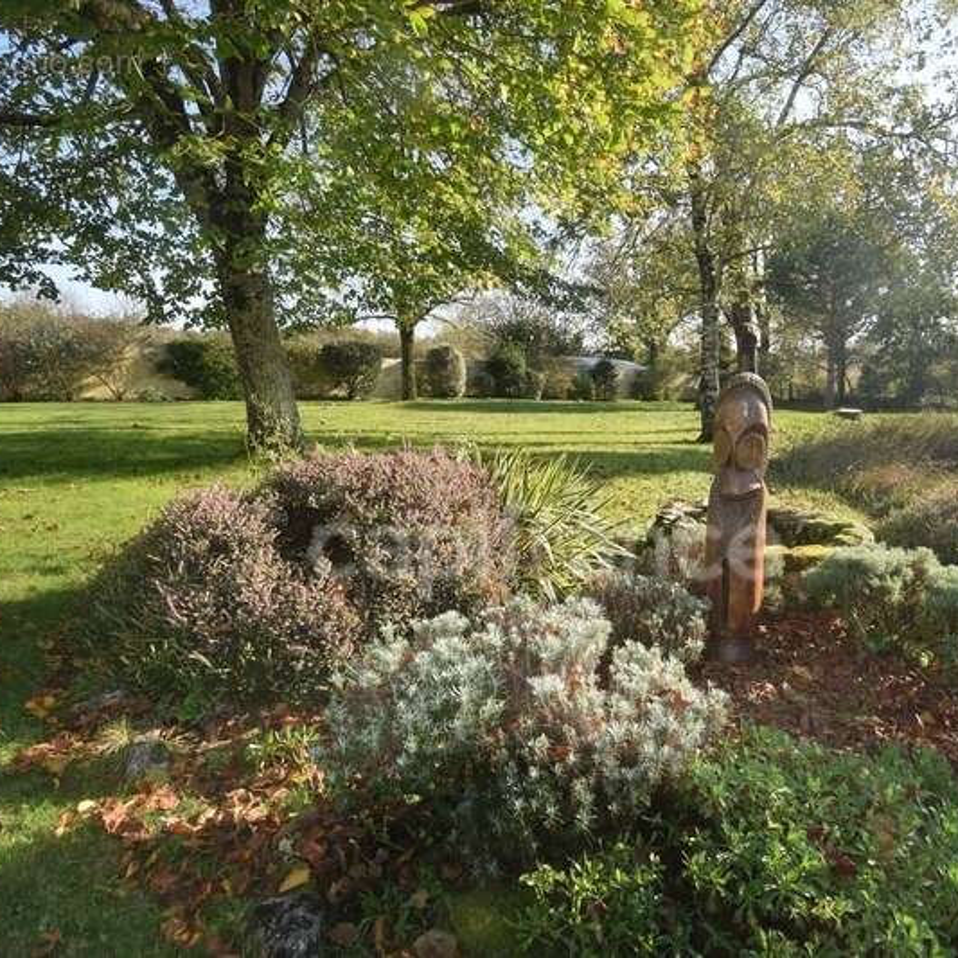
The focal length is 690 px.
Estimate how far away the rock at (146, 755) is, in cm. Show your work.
Opposite edges: (145, 733), (145, 777)
Real size ~ 23.1 cm
Apparent size = 777 - 733 = 44 px
Distance from the camera = focal length * real size / apparent size = 690 * 23.1 / 44 = 362.3 cm
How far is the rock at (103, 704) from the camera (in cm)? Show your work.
Opposite edges: (71, 709), (128, 698)
Real size ~ 35.1 cm
Apparent size = sqrt((128 - 71)**2 + (709 - 698)**2) = 58 px
Distance from the camera = focal length * real size / apparent size = 690 * 35.1 / 58 = 417.6 cm
